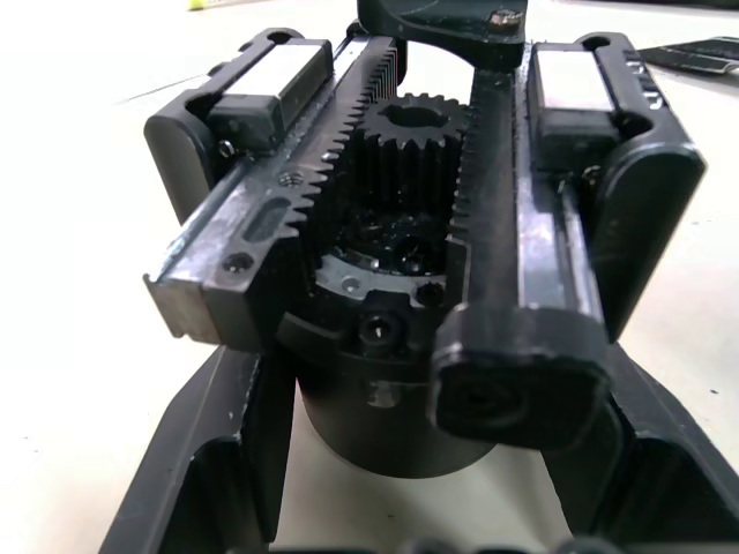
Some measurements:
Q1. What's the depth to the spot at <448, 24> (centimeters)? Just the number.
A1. 7.1

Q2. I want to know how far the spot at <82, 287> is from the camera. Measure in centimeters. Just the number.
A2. 12.6

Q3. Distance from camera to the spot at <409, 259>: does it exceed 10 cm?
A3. no

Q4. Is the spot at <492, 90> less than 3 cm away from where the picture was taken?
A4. no

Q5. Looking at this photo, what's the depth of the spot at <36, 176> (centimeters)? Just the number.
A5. 17.5

